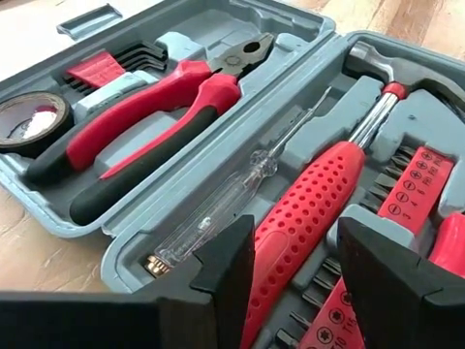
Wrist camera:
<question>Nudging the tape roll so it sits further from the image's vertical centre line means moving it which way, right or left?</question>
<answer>left</answer>
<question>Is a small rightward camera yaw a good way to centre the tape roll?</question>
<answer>no</answer>
